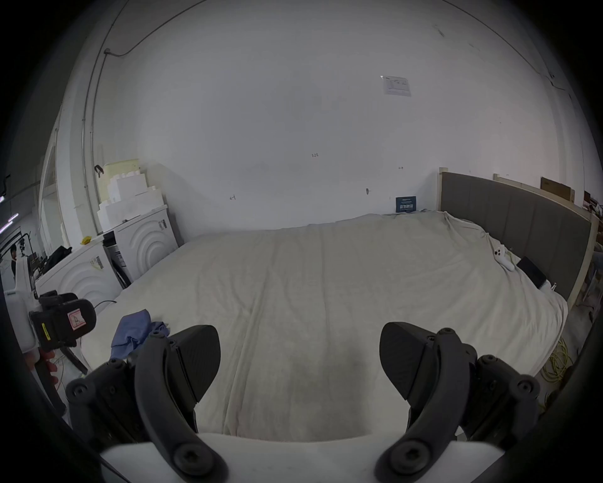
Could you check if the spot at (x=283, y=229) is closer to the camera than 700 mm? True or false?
false
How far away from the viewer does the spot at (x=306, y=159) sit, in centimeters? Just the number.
112.6
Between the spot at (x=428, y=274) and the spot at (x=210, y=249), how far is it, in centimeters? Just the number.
112.1
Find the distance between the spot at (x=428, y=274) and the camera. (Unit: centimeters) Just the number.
51.7
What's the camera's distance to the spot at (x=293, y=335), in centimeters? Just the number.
41.3
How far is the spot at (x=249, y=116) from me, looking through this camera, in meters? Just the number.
1.012
